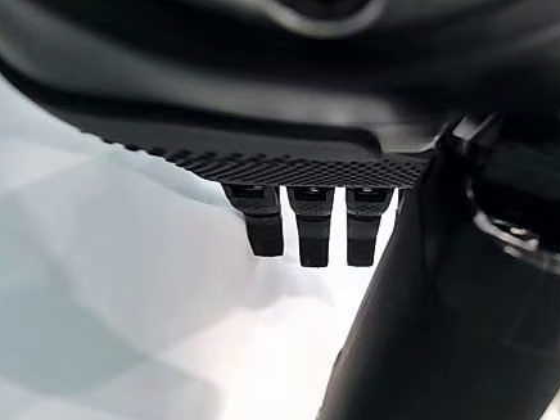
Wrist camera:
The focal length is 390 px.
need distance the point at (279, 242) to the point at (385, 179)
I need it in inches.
My estimate is 2.9 in.
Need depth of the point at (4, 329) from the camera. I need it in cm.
About 16.2 cm.
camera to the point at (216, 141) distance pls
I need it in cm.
It's roughly 7.2 cm from the lens.
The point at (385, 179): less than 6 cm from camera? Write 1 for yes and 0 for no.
0
